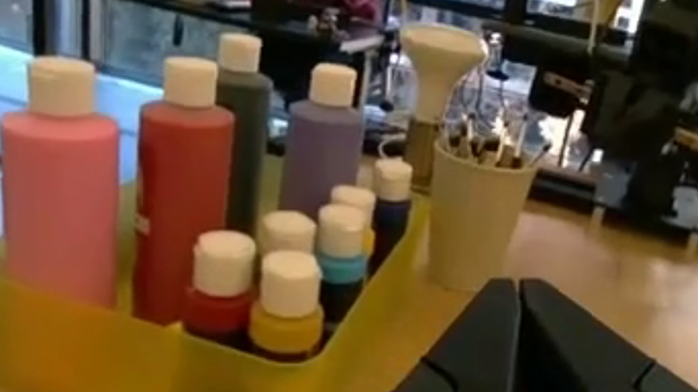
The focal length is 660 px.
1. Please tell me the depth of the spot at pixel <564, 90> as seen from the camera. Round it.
55 centimeters
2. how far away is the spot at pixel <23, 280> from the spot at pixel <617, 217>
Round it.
60 centimeters
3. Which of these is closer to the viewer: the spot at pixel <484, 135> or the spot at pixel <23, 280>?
the spot at pixel <23, 280>
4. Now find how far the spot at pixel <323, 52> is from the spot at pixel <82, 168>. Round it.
183 centimeters
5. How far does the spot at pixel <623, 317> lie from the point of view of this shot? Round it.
51 centimeters
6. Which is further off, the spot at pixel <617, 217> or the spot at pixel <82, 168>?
the spot at pixel <617, 217>
